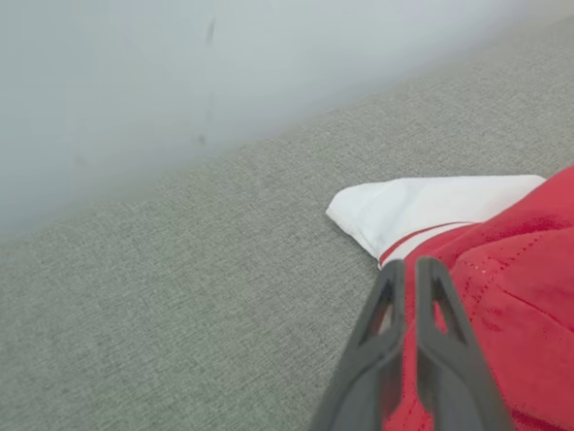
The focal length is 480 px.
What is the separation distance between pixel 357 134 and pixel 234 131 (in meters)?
0.167

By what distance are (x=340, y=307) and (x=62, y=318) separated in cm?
12.1

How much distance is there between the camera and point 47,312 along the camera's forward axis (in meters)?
0.231

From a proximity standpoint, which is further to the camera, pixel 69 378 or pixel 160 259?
pixel 160 259

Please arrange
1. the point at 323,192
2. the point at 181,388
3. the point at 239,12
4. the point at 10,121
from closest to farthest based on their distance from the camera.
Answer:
the point at 181,388 → the point at 323,192 → the point at 10,121 → the point at 239,12

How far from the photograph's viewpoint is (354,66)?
488mm

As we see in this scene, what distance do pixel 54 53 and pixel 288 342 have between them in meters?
0.267

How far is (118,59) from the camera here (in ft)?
1.237

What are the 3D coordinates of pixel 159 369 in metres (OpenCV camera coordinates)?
(-0.050, 0.062, 0.200)

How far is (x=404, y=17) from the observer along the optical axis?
484 millimetres

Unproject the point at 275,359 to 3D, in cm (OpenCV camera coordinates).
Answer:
(-0.4, 6.0, 19.7)

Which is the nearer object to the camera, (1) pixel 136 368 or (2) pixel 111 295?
(1) pixel 136 368

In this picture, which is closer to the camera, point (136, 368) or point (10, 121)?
point (136, 368)

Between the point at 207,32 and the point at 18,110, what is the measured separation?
0.141 m

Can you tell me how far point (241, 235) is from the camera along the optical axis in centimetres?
25.6

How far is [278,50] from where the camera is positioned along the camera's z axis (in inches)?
17.17

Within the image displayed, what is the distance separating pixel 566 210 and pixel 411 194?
9.2 centimetres

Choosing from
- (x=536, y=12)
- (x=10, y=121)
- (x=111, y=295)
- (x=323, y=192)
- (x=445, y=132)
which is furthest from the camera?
(x=536, y=12)

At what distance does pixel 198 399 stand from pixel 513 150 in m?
0.240

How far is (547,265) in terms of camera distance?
12.6cm

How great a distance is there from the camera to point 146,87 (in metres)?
0.399

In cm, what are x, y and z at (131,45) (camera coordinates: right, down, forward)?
(-10.6, -12.0, 37.6)

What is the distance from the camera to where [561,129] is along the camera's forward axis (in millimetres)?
302
